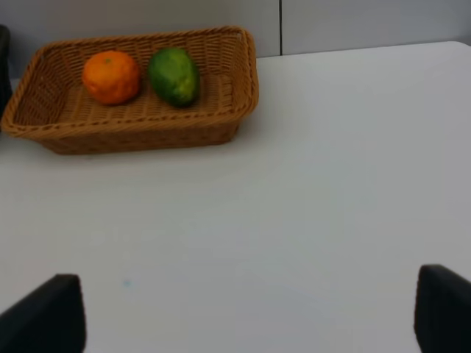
Input: If this photo were printed as a transparency, would the tan basket at pixel column 51, row 110 appear on the right or left when viewed face-up?
[A] left
[B] right
Output: [A]
Input: Were the tan basket at pixel column 51, row 110 exchanged with an item placed at the very middle of the picture, in which direction, right or left, would the item be carried?
[A] left
[B] right
Output: [A]
